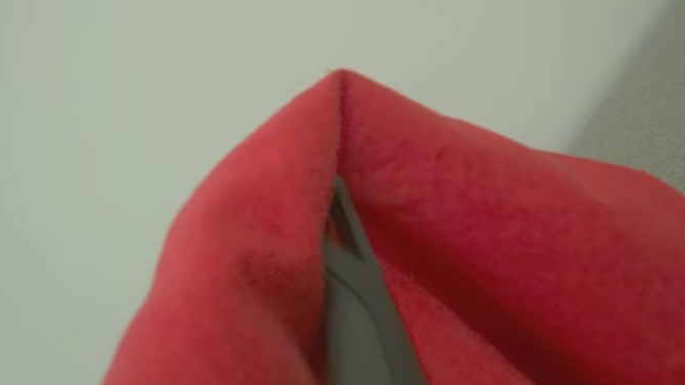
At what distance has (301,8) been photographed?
451 mm

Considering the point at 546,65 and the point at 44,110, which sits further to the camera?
the point at 546,65

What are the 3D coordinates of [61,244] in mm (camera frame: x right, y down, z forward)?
(-229, 43, 396)

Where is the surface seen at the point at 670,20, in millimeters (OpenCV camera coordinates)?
(298, -158, 491)

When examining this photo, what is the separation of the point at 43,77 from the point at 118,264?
16.6 cm

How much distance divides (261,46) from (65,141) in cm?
18.3

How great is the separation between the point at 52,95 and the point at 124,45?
68 mm

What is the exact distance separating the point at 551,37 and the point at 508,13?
0.056m

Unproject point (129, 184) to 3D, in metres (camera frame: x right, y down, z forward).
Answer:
(-0.178, -0.007, 0.412)

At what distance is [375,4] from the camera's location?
482mm

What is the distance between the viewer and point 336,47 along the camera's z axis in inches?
18.67

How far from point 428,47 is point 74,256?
0.381 m

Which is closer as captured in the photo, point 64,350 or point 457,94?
point 64,350

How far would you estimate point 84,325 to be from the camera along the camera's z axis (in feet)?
1.382

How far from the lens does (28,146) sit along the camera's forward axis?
367 millimetres

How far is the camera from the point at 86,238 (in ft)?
1.329

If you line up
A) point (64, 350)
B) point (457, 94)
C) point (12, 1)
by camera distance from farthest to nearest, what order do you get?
point (457, 94) > point (64, 350) > point (12, 1)

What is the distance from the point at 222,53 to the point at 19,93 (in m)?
0.164

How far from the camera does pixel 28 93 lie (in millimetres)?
359

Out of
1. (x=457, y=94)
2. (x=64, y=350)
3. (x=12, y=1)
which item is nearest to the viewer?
(x=12, y=1)

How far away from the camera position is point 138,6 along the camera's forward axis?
0.384 m

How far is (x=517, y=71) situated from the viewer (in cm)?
55.5
